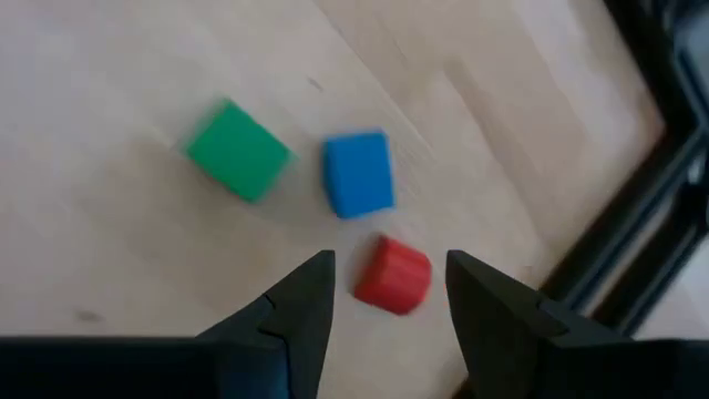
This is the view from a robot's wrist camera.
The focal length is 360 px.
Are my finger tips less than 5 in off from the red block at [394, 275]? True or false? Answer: True.
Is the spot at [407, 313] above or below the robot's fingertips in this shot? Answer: Below.
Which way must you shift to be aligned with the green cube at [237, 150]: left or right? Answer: left
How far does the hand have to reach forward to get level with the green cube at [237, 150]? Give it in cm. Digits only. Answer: 5.6
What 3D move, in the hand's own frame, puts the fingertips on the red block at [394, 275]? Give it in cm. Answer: right: 0.9 / down: 4.4 / forward: 6.4
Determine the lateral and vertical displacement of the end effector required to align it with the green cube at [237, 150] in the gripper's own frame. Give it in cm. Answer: left: 6.1 / up: 2.3
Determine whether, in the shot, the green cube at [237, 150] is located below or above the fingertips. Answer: Above.
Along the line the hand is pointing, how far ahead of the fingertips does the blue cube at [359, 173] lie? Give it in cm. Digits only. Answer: 7.0
